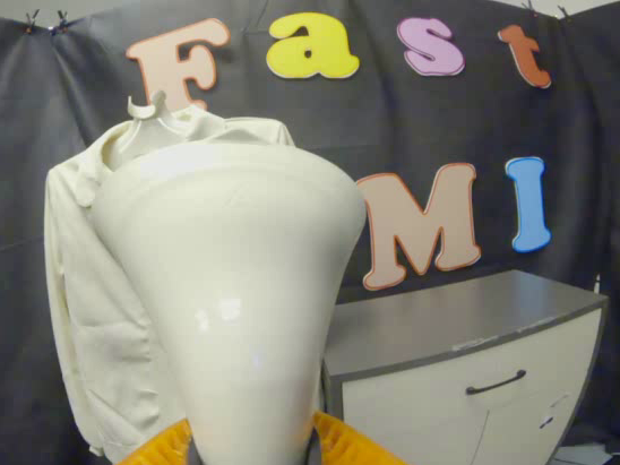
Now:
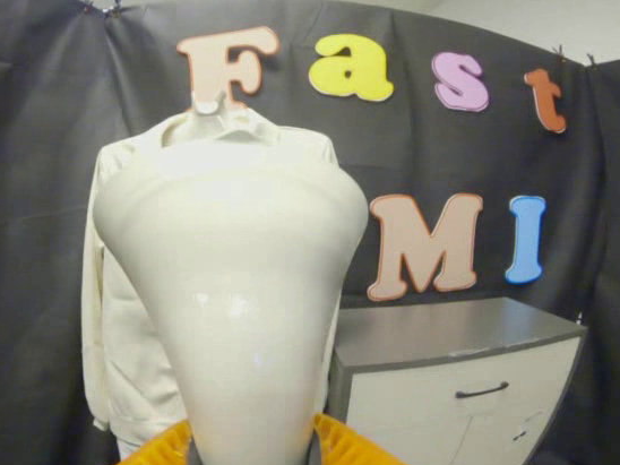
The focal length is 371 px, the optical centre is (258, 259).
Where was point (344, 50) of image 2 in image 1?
[300, 30]
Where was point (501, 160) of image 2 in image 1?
[488, 123]
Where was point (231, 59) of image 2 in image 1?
[182, 57]
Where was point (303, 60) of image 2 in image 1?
[259, 46]
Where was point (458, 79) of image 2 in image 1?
[428, 44]
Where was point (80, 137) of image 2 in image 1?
[38, 161]
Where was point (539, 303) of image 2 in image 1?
[552, 272]
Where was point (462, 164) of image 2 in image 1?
[446, 133]
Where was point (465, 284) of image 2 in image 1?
[470, 260]
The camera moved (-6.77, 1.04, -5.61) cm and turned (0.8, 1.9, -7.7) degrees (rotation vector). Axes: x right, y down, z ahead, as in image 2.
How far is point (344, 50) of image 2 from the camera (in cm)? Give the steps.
Match in image 1: (300, 30)
Lens distortion: too large to triangulate
Estimated depth ≈ 84.3 cm
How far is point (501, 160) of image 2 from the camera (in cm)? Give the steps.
Match in image 1: (488, 123)
Lens distortion: too large to triangulate
Estimated depth ≈ 87.3 cm
